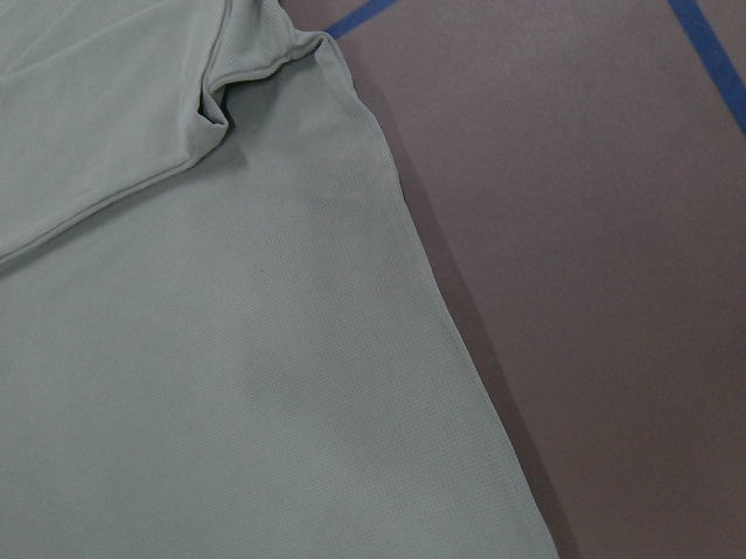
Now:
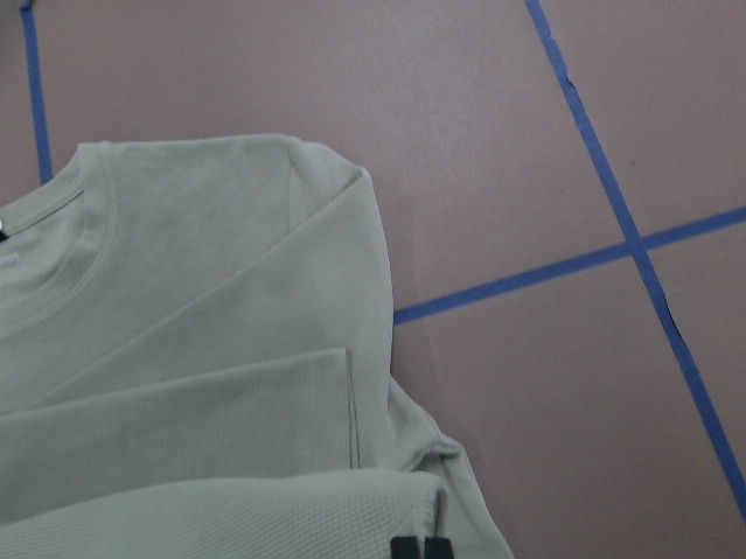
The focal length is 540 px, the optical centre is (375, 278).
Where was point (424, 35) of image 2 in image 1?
out of view
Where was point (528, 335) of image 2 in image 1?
[462, 18]
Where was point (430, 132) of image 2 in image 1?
out of view
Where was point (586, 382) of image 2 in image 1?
[537, 53]
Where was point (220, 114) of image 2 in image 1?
out of view
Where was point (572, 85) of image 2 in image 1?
out of view
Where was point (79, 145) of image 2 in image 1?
out of view
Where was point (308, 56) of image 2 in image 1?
out of view
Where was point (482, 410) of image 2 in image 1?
[413, 117]
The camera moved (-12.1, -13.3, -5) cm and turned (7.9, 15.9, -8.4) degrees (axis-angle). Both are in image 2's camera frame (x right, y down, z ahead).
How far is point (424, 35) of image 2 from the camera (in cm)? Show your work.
In image 1: out of view, so can't triangulate
Depth by eye: about 42.5 cm
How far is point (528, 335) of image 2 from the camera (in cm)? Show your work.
In image 1: (462, 18)
Lens distortion: small
Without the rotation = (462, 18) rotated by (-7.9, -15.9, 8.4) degrees = (340, 111)
Shift in y = 111 - 335 = -224 px
Pixels from centre = 111 - 278 = -167 px
Depth = (focal length * move down - pixels from centre * move ahead) / shift = (540 * (-13.3) - (-167) * (-5)) / (-224) = (-7182 - 835) / (-224) = -8017 / (-224) = 35.8 cm
